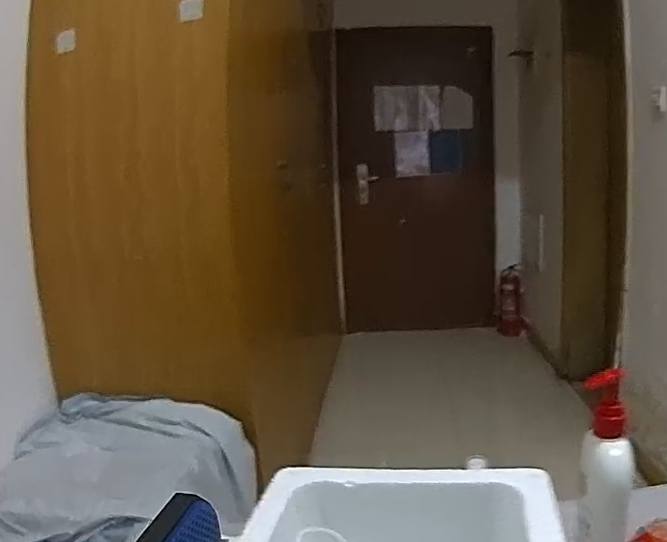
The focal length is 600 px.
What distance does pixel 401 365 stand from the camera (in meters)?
3.36

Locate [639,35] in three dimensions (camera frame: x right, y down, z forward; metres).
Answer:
(1.034, -0.870, 1.793)

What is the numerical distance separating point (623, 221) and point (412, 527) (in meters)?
2.07

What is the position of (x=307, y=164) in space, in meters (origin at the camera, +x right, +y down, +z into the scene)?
(-0.128, -0.490, 2.741)

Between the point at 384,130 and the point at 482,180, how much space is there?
2.412 ft

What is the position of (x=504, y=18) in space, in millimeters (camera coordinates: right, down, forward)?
(1073, -1733, 3662)

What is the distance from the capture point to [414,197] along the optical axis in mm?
3915

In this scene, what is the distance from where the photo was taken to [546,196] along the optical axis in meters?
3.13

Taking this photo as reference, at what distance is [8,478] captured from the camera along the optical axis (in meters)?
1.19

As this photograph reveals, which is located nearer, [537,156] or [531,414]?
[531,414]

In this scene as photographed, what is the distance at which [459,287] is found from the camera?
13.034ft

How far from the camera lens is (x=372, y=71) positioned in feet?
12.52

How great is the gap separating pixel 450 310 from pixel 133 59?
3.04 m

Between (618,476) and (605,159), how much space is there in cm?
258.9

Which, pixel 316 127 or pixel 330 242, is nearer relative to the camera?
pixel 316 127

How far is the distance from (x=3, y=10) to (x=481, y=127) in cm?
314.4

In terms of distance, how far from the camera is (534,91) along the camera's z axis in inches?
129.54

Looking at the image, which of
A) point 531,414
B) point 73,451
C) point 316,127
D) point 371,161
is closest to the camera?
point 73,451

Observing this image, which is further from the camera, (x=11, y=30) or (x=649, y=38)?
(x=649, y=38)

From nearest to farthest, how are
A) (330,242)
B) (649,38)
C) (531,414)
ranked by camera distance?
(649,38) → (531,414) → (330,242)

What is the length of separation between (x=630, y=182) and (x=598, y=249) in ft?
2.61

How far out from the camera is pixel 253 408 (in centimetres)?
153.5

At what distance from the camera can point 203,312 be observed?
4.868ft
